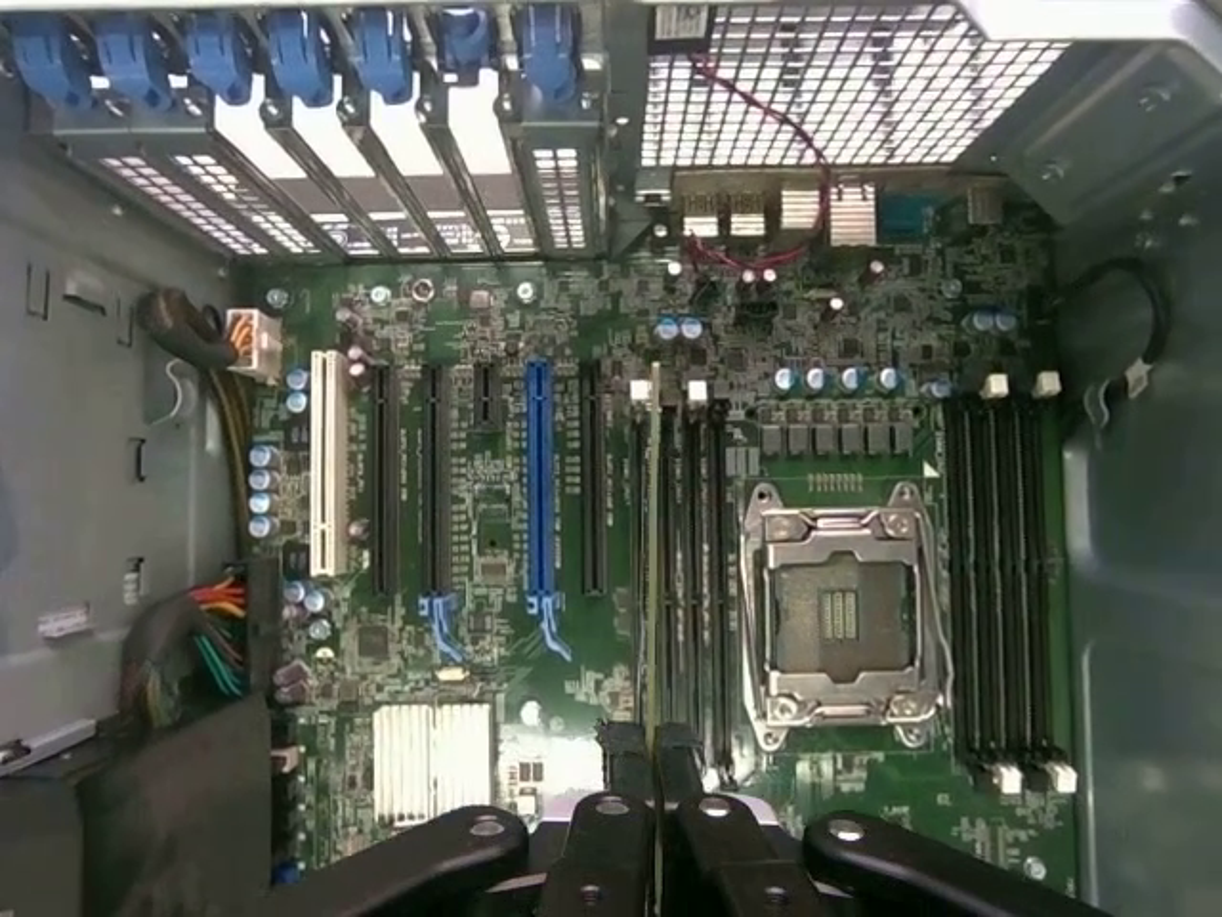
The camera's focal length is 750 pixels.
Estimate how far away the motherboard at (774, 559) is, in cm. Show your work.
Actual size ≈ 30.5 cm
Endpoints: (285, 578), (1061, 548)
Size in the image = √((1061 - 285)² + (578 - 548)²) = 777 px
Depth = focal length × actual size / size in the image = 750 × 30.5 / 777 = 29.4 cm
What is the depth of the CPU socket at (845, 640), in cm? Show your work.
Actual size ≈ 8.3 cm
Endpoints: (842, 508), (848, 724)
Size in the image = √((848 - 842)² + (724 - 508)²) = 216 px
Depth = focal length × actual size / size in the image = 750 × 8.3 / 216 = 28.8 cm
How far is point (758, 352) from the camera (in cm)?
30.1
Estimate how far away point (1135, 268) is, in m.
0.250
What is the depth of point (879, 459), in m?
0.298
